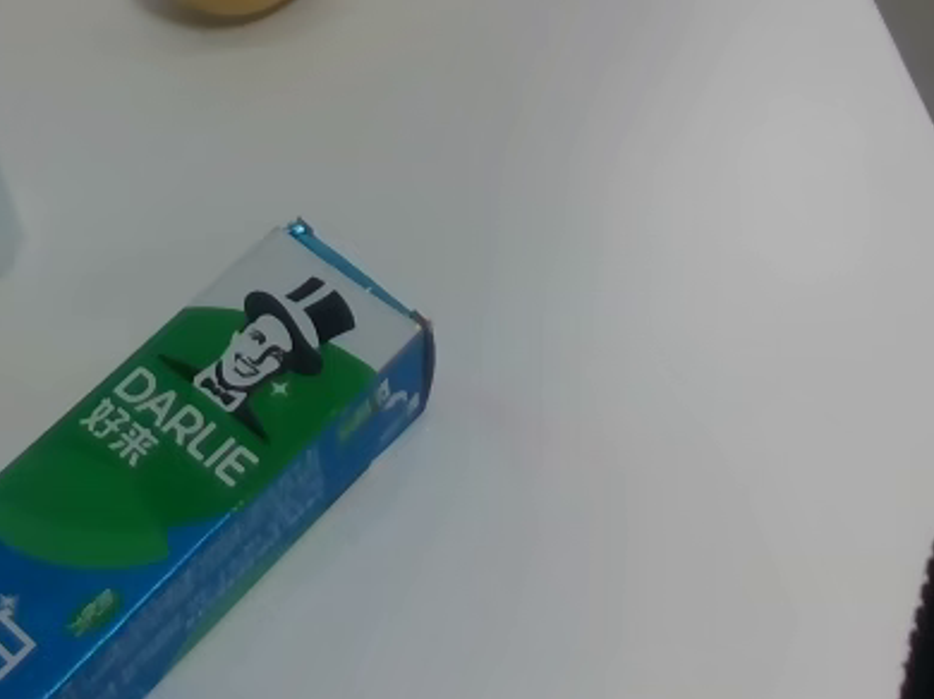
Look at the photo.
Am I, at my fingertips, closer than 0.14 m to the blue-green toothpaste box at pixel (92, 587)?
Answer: no
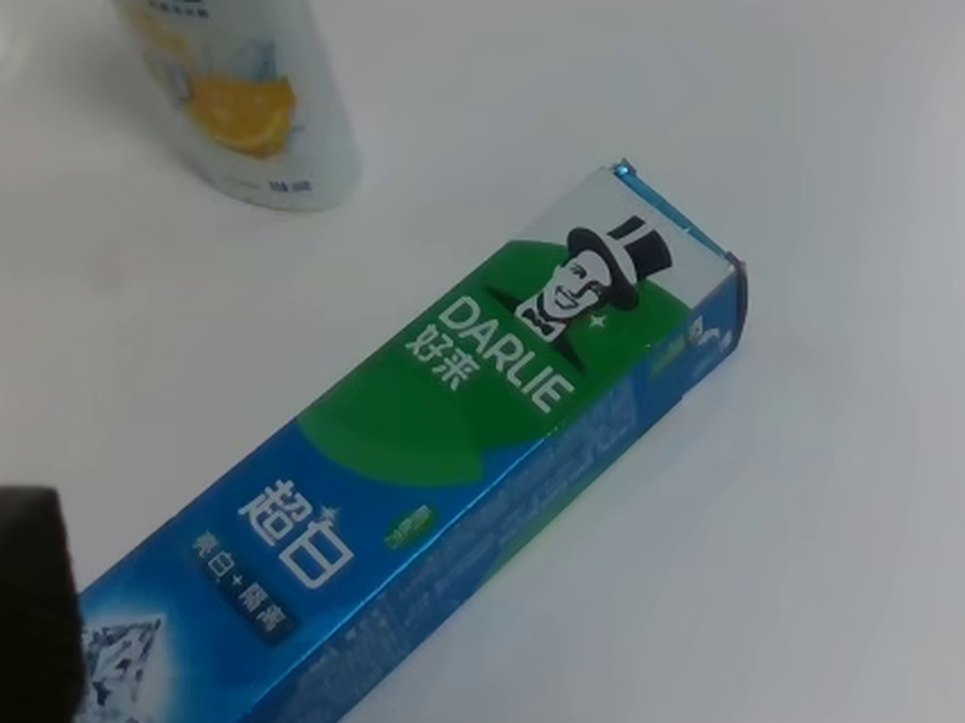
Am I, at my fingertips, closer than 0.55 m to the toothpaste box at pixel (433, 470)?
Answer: yes
